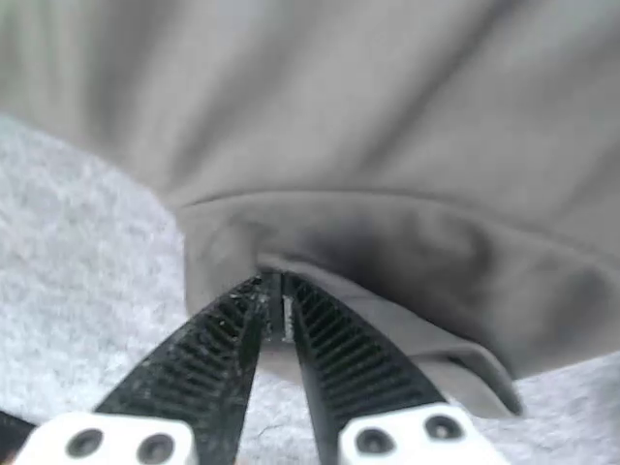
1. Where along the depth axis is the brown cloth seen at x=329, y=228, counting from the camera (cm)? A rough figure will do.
The distance from the camera to the brown cloth seen at x=329, y=228 is 12 cm.
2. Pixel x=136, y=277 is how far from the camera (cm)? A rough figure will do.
From where the picture was taken, pixel x=136, y=277 is about 15 cm away.
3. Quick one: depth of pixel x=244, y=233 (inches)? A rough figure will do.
Pixel x=244, y=233 appears at a camera distance of 5 in.
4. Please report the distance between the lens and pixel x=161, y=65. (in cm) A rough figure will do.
The distance from the camera to pixel x=161, y=65 is 10 cm.
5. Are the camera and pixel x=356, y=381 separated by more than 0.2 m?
No.
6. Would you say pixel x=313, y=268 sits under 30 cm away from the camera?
Yes.
